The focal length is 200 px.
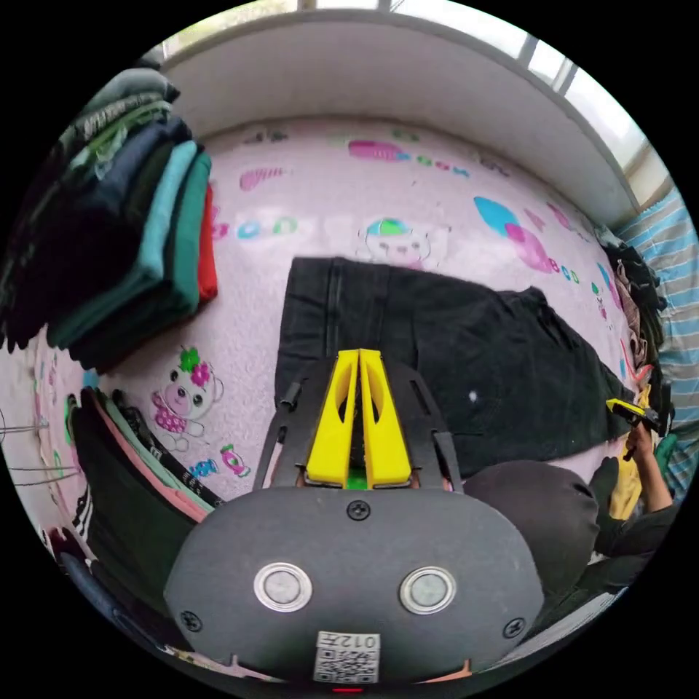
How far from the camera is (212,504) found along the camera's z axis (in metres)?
0.20

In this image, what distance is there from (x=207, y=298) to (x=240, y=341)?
3.76 inches

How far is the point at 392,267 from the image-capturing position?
27.2cm

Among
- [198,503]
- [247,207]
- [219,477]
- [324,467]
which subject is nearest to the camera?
[324,467]

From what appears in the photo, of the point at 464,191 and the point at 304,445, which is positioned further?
the point at 464,191

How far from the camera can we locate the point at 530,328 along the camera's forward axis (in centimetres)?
30.1

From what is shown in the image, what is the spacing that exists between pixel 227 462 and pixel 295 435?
0.847 feet

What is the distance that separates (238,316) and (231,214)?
26.5 cm

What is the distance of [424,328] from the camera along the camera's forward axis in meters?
0.27

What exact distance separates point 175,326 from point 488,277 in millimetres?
592

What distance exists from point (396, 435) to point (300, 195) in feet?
1.60

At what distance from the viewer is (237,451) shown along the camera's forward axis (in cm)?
24.4

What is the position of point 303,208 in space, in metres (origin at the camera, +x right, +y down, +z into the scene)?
(-0.098, -0.297, 0.346)

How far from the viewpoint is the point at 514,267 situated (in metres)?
0.36

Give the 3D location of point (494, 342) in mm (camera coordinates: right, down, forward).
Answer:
(228, -21, 283)

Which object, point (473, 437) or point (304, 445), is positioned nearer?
point (304, 445)

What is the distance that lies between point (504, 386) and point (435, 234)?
31.2cm

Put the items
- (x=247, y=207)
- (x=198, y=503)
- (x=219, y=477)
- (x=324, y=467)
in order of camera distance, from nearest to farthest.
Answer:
(x=324, y=467) → (x=198, y=503) → (x=219, y=477) → (x=247, y=207)

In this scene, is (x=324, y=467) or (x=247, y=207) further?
(x=247, y=207)

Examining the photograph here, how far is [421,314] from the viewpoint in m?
0.27

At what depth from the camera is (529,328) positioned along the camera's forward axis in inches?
11.82

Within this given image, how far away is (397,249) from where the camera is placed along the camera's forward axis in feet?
1.10

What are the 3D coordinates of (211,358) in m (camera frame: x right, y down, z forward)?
(-0.214, 0.004, 0.269)
